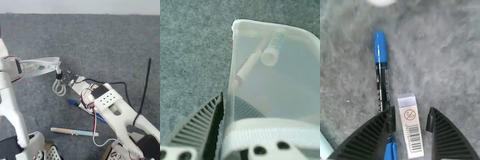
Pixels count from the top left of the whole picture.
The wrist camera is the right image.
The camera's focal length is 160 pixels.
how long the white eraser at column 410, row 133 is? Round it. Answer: 6 centimeters
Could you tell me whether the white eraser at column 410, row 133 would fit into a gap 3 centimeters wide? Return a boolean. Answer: true
